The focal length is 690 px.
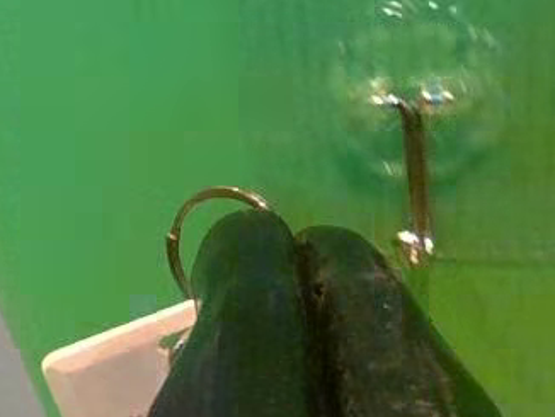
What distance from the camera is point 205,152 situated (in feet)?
0.414

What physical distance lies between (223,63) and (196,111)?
0.43 inches

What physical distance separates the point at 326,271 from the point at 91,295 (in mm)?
87

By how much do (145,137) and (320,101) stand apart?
3.7 centimetres

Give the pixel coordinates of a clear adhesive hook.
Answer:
(411, 169)

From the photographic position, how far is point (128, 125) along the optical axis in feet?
0.428

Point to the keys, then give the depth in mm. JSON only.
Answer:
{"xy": [143, 382], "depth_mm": 121}

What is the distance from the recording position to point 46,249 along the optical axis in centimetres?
15.6

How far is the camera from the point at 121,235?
144mm

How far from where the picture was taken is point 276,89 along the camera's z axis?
11.6 cm

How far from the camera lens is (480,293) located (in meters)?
0.119

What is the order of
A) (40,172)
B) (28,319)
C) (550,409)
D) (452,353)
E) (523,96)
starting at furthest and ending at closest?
(28,319) → (40,172) → (550,409) → (523,96) → (452,353)

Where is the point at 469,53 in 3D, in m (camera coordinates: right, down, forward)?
(0.028, -0.023, 0.102)

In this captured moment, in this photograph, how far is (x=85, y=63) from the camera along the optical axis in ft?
0.420

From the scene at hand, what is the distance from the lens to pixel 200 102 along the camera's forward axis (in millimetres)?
122

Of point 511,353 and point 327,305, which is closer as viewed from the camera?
point 327,305

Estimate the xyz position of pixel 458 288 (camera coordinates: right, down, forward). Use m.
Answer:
(0.031, 0.014, 0.119)

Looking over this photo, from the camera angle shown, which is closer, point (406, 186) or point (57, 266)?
point (406, 186)

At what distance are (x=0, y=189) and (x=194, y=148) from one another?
0.055 metres
